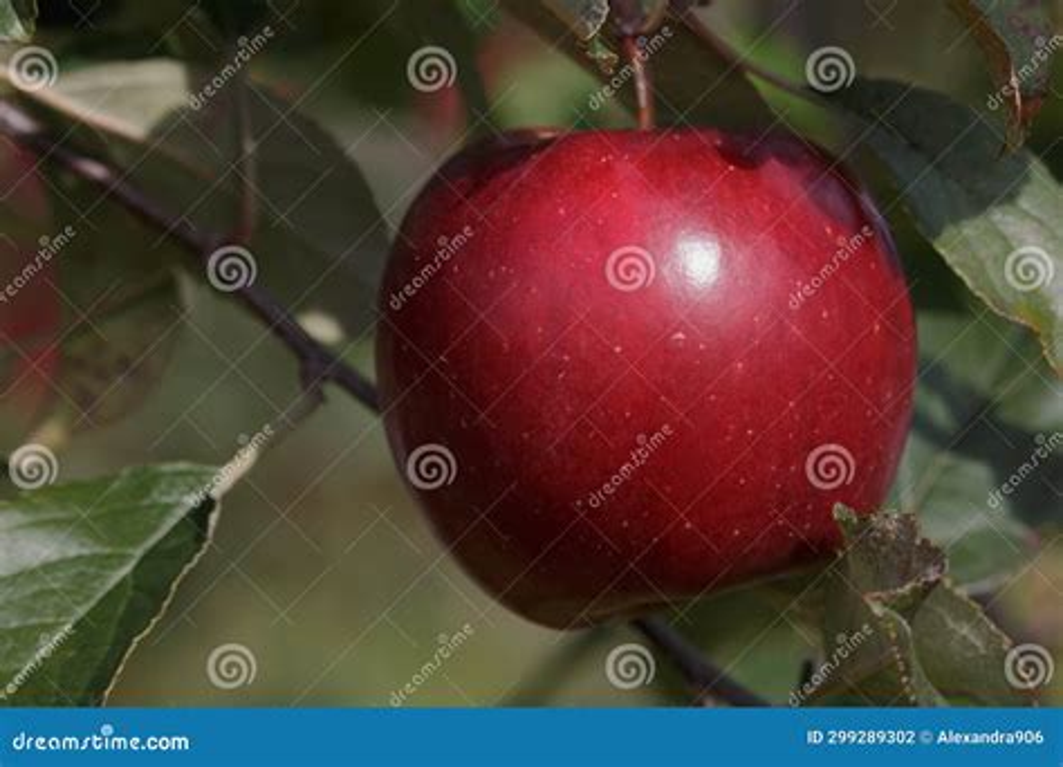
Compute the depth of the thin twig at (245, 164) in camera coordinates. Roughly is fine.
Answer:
54 centimetres
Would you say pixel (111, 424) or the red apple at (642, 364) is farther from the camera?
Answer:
pixel (111, 424)
